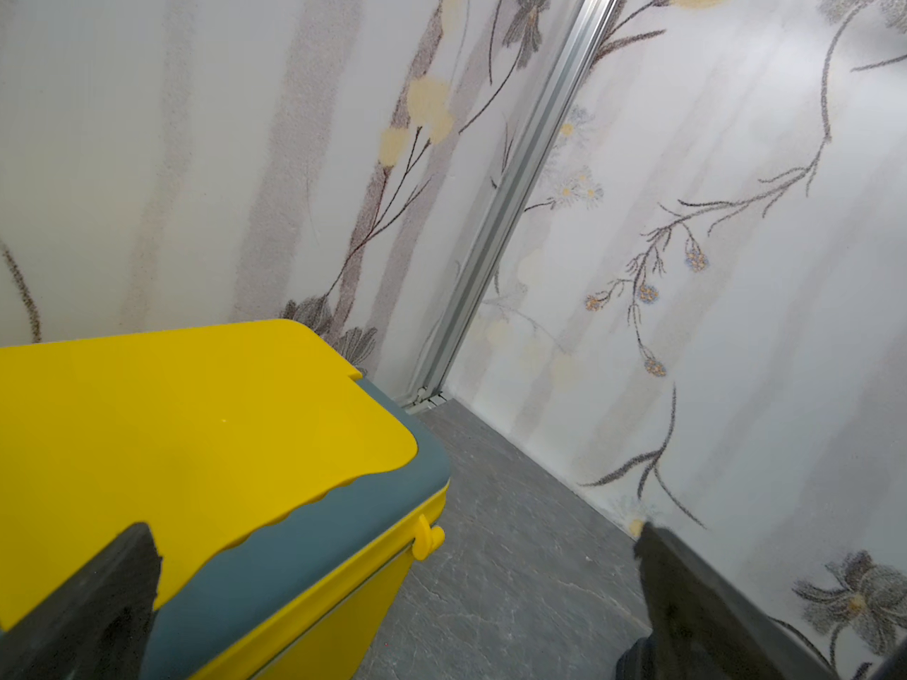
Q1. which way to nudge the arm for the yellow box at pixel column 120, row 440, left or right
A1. Left

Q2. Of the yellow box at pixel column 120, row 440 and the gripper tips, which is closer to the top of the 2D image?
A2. The yellow box at pixel column 120, row 440

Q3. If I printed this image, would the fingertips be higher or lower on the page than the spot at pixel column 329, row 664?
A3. Higher

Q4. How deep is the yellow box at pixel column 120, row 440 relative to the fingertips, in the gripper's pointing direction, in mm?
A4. 63 mm

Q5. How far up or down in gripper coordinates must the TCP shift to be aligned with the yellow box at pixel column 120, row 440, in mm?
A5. Down: 35 mm

